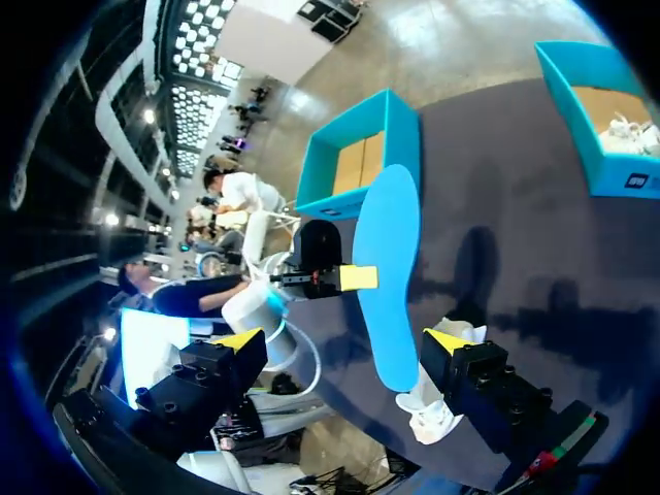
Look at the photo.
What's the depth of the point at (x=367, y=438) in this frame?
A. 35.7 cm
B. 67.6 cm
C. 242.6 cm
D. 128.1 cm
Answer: D
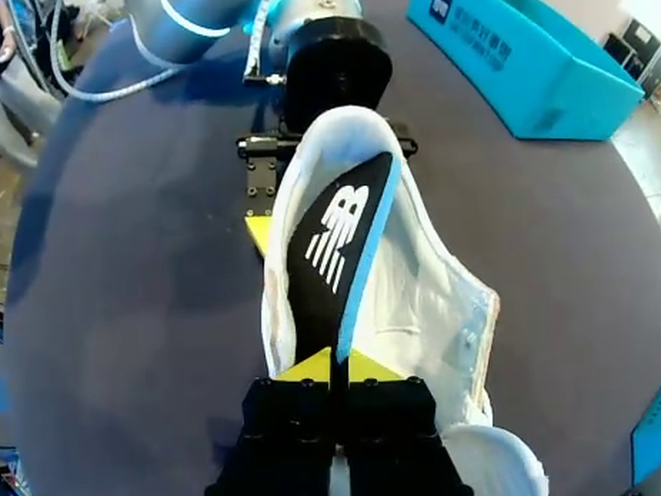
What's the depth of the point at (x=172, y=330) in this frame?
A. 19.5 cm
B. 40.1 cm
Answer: A
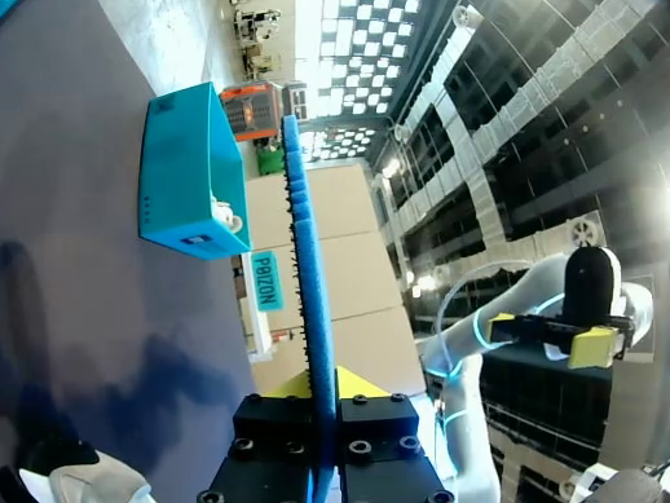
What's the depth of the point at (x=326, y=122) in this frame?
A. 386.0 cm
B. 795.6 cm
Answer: B
